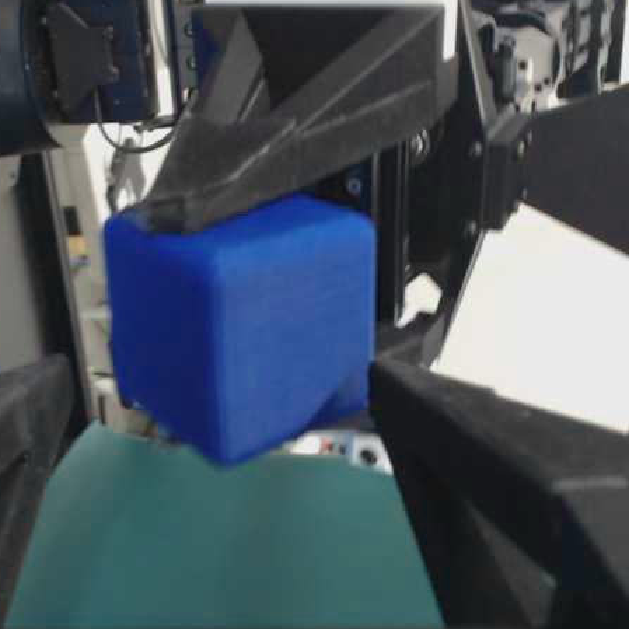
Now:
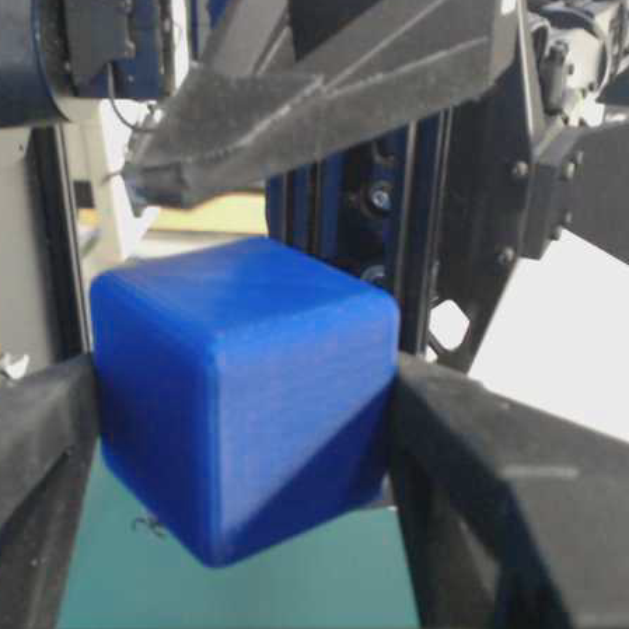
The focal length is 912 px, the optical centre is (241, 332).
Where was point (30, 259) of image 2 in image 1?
[25, 283]
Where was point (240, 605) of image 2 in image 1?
[247, 605]
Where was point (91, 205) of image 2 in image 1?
[79, 231]
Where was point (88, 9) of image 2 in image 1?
[73, 39]
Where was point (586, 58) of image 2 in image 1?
[539, 55]
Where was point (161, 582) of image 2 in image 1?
[169, 587]
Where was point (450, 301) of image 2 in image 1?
[423, 275]
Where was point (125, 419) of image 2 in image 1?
moved
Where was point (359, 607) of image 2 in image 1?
[362, 599]
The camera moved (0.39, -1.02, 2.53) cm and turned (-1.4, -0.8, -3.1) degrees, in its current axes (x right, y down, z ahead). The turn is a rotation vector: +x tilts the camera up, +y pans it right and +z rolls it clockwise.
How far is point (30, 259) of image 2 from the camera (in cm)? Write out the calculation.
Match in image 1: (25, 283)
Lens distortion: small
Without the rotation = (25, 283) rotated by (1.4, 0.8, 3.1) degrees = (42, 250)
Shift in x = 42 - 30 = 12 px
Pixels from centre = 42 - 241 = -199 px
Depth = (focal length * move right - pixels from centre * move ahead) / shift = (912 * 0.39 - (-199) * 2.53) / 12 = (355.68 - (-503.47)) / 12 = 859.15 / 12 = 71.6 cm
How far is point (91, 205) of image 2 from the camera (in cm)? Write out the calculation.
Match in image 1: (79, 231)
Lens distortion: small
Without the rotation = (79, 231) rotated by (1.4, 0.8, 3.1) degrees = (98, 200)
Shift in x = 98 - 91 = 7 px, too small to triangulate
Depth: about 98.4 cm
